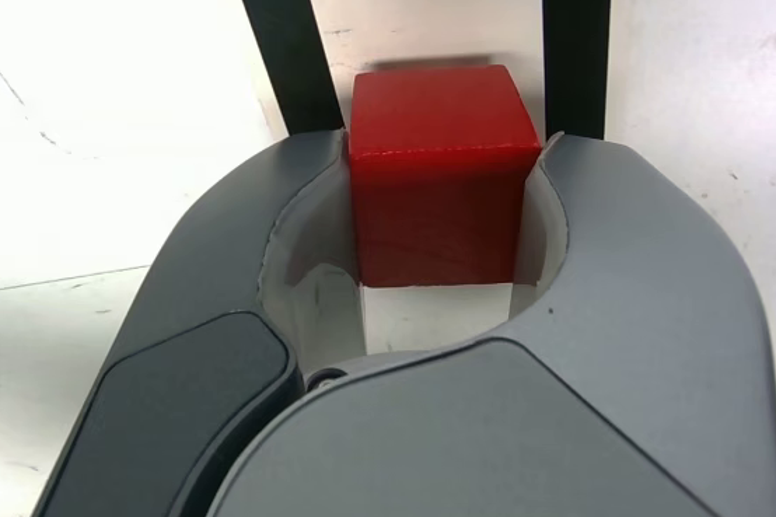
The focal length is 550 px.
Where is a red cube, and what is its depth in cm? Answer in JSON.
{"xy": [439, 177], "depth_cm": 11.2}
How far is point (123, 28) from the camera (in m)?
0.154
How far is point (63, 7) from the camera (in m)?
0.150
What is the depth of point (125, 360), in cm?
7.1
